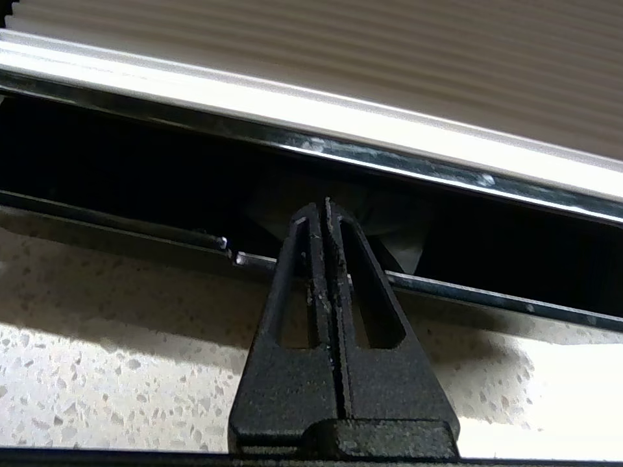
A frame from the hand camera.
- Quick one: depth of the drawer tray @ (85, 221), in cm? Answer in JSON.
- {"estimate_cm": 11.4}
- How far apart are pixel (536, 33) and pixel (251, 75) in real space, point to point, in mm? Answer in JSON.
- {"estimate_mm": 93}
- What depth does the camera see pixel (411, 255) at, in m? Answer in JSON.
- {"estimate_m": 0.156}
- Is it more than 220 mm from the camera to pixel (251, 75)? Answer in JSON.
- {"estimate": false}
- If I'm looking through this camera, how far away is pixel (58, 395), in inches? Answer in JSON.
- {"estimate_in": 5.8}
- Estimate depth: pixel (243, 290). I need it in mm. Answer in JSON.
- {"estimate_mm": 170}
